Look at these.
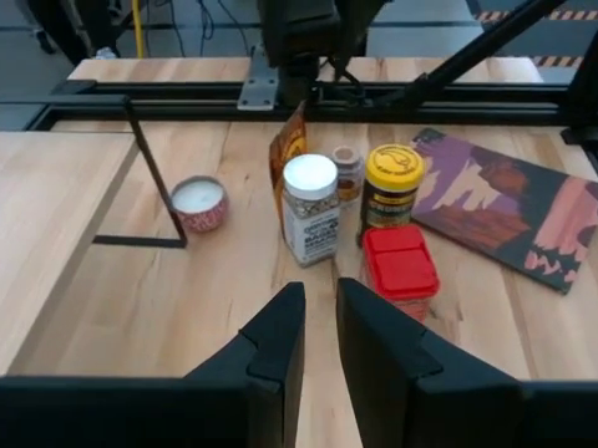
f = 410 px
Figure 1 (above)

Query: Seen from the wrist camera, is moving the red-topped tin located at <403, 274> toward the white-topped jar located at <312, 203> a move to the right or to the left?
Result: left
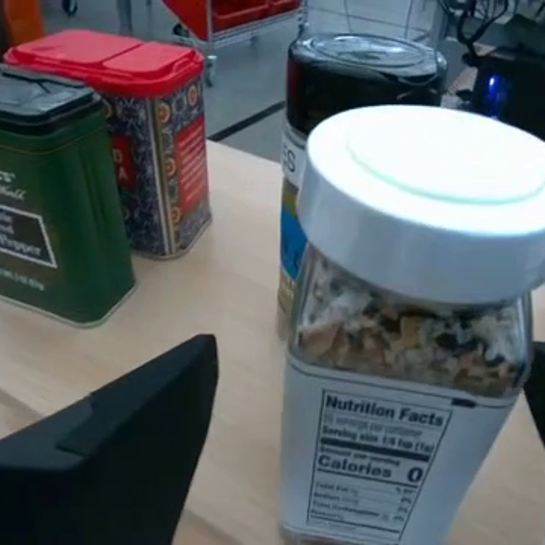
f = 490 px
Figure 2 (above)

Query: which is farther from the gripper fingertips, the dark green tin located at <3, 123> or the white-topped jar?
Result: the dark green tin
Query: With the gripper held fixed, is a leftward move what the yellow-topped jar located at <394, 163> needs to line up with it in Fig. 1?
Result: yes
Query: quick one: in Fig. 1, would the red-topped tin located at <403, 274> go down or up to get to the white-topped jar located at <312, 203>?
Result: up
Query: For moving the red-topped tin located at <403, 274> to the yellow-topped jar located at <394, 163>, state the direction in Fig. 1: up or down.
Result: up
